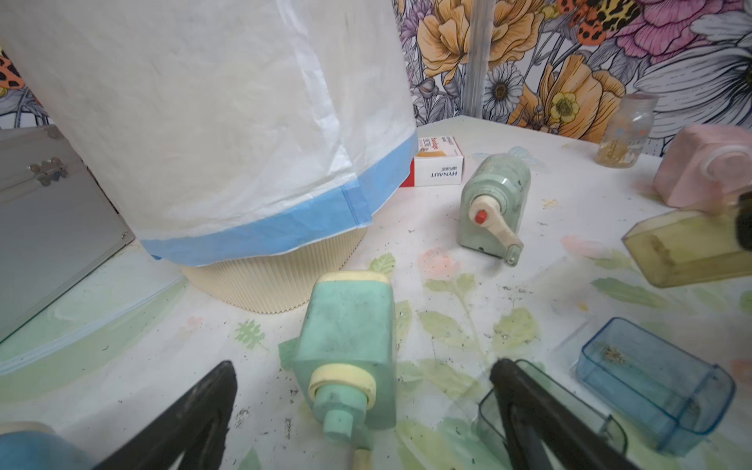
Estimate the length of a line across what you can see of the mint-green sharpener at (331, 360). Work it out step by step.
Actual size ≈ 5.2 cm
Edges: (293, 362), (392, 359)
Size in the image = √((392 − 293)² + (362 − 359)²) = 99 px
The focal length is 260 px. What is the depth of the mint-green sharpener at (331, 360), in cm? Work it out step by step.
Depth = focal length × actual size / size in the image = 260 × 5.2 / 99 = 13.7 cm
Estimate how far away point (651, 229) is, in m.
0.151
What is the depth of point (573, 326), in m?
0.219
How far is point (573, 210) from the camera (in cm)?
34.3
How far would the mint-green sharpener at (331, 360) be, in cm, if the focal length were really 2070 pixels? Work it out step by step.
Depth = focal length × actual size / size in the image = 2070 × 5.2 / 99 = 108.7 cm
